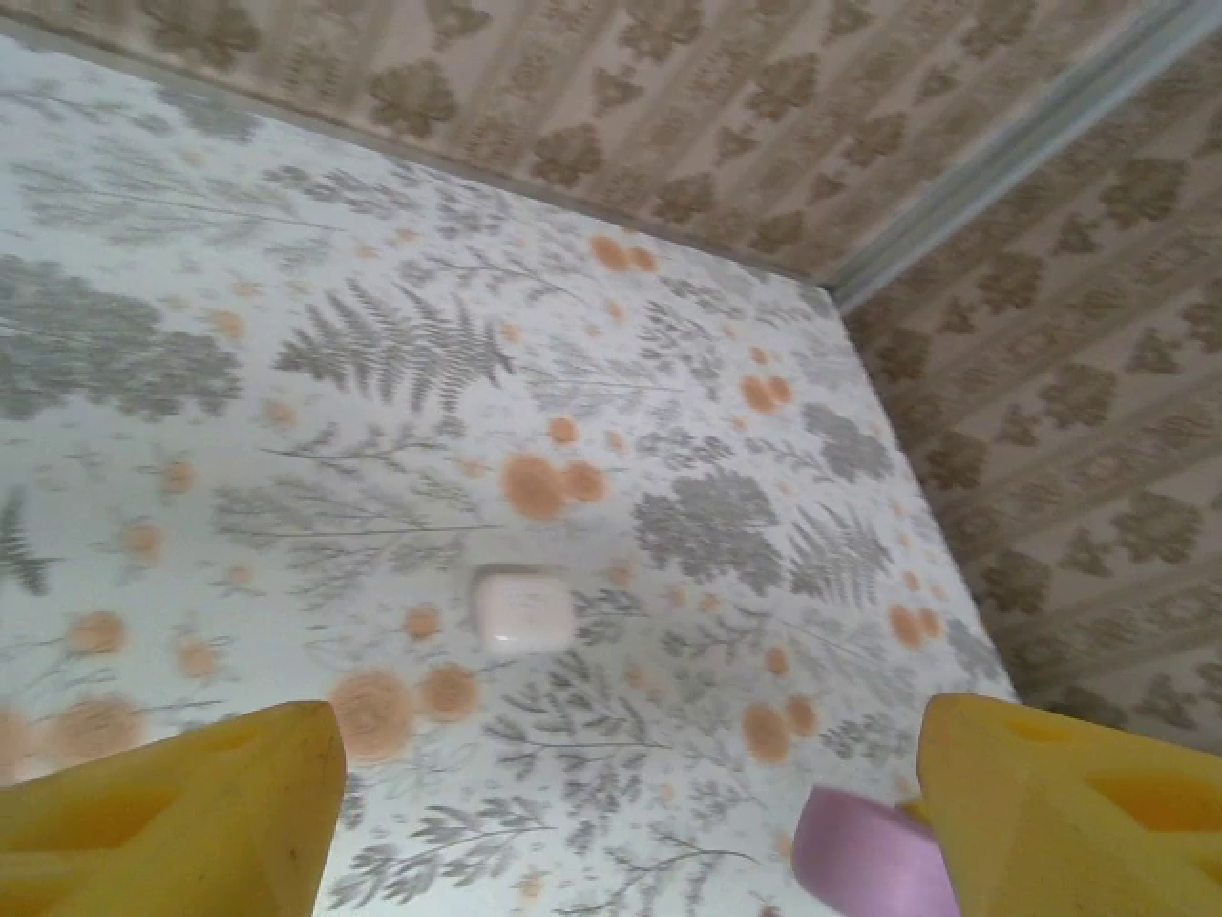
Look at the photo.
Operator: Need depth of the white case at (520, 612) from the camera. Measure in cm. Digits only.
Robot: 39.7
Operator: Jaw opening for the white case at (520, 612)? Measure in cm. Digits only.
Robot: 5.8
